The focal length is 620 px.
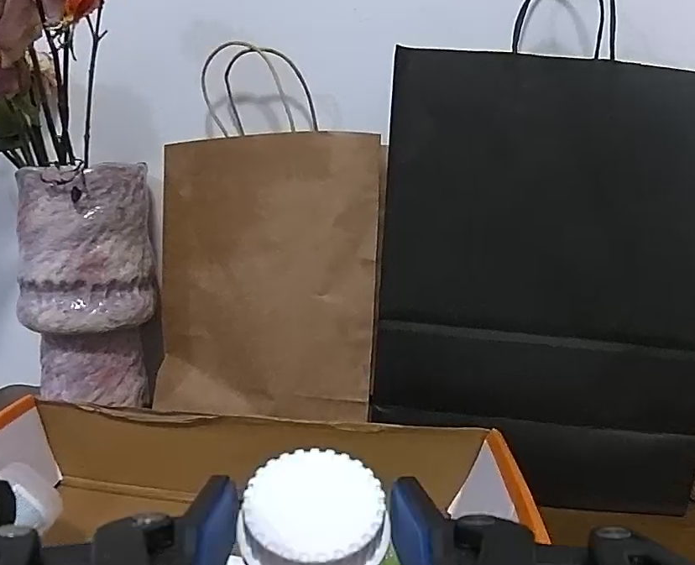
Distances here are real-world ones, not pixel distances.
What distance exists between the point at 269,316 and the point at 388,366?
4.62 inches

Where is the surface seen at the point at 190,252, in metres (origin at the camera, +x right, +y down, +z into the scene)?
(-0.141, -0.028, 0.550)

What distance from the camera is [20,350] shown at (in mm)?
677

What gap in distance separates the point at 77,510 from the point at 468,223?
1.119 feet

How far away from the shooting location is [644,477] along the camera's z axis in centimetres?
41.4

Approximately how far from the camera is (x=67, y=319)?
49.9 cm

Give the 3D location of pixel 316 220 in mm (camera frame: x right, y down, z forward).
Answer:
(-25, -50, 505)

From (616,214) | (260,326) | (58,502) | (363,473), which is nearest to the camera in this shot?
(363,473)

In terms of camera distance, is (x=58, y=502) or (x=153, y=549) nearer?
(x=153, y=549)

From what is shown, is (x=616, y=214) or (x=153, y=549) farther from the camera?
(x=616, y=214)

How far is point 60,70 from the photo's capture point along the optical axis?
0.44m

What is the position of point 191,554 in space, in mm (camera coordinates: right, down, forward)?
(-25, 44, 93)

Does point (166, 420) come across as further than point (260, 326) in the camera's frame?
No

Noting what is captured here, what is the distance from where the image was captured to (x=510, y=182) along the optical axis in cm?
42.5

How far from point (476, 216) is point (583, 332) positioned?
0.11 m

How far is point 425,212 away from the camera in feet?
1.44

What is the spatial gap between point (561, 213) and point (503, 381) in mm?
127

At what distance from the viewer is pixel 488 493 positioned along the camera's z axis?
1.149 ft

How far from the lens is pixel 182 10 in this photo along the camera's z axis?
22.48 inches

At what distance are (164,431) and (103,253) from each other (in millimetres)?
182

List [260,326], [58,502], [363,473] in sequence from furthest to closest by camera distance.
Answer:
[260,326]
[58,502]
[363,473]

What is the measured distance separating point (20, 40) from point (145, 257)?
0.750 feet

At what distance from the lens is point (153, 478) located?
41.7cm
